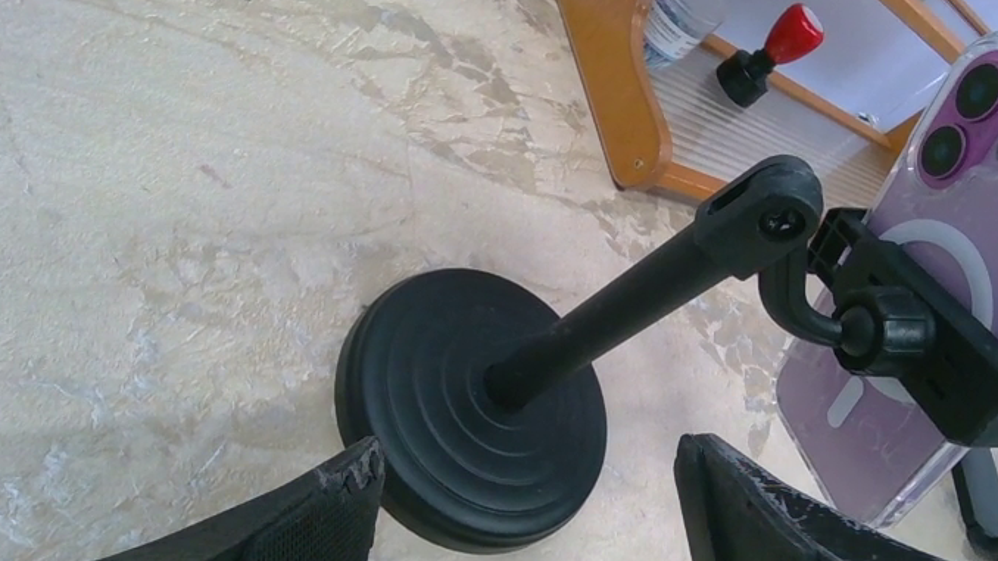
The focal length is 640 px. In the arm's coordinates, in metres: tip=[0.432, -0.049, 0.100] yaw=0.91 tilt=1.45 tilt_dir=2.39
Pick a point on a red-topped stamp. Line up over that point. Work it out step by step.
Red-topped stamp: pixel (776, 49)
Where the gripper would land: (392, 541)
Offset right in the picture ≈ 0.205 m
Offset up in the picture ≈ 0.385 m
Picture right, in the arm's axes = (cos(yaw), sin(yaw)) = (cos(0.91), sin(0.91)) = (0.614, 0.790)
Picture up, in the arm's axes = (-sin(yaw), cos(yaw)) = (-0.790, 0.614)
Move = offset right * picture right + offset up * picture up = 0.205 * (0.614, 0.790) + 0.385 * (-0.790, 0.614) = (-0.178, 0.398) m
New position = tip + move = (0.432, -0.049) + (-0.178, 0.398) = (0.254, 0.349) m
Distance to move = sqrt((-0.178)^2 + 0.398^2) = 0.436 m
Already lined up (within 0.02 m)? 0.436 >= 0.02, so no
